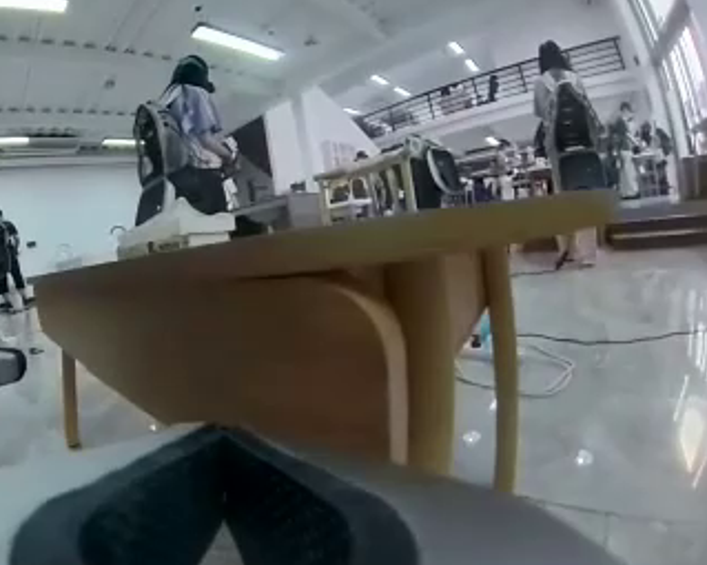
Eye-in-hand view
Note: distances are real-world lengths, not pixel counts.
dist the spot at pixel (275,153) to the spot at pixel (346,169)?
465 cm
Does the spot at pixel (52,364) lie farther from the camera than the spot at pixel (275,153)?
no
How far is the spot at pixel (236,38) from me, looking through this camera?
279 cm
In terms of distance to the camera, which is greater: the spot at pixel (346,169) or the spot at pixel (422,16)?
the spot at pixel (422,16)
Can you measure the spot at pixel (530,377) to the spot at pixel (52,364)?
198 cm
Tell me how far into the scene the spot at pixel (34,413) sits, measured from the camera.
74 cm
Guess how far the spot at pixel (530,377) is from the lens.
95 cm
